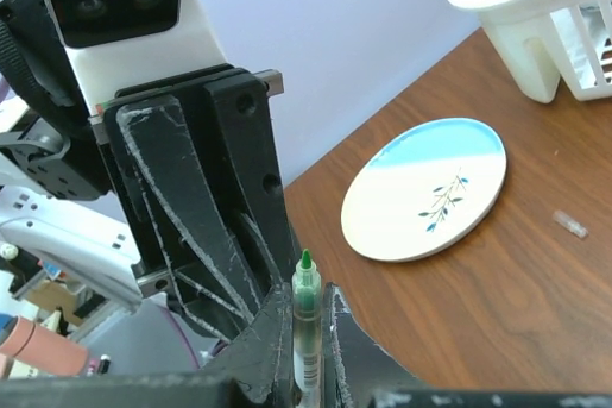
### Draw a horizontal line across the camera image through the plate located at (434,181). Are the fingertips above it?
No.

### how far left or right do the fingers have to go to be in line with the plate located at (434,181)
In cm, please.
Best guess: 14.2 cm to the right.

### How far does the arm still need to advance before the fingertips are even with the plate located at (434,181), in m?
0.317 m or so.

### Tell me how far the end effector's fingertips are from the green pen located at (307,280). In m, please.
0.027 m away.

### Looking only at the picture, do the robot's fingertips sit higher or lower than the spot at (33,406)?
The robot's fingertips are higher in the picture.

